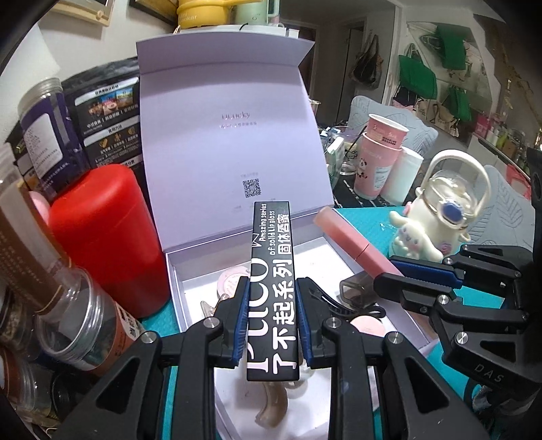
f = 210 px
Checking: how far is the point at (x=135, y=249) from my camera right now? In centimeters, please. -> I'd estimate 15.4 cm.
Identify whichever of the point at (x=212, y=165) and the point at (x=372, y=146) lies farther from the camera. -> That's the point at (x=372, y=146).
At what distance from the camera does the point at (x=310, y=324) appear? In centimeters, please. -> I'd say 7.8 cm.
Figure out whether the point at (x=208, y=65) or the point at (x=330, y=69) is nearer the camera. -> Looks like the point at (x=208, y=65).
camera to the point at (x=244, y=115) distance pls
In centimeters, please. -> Close to 21.7 cm.
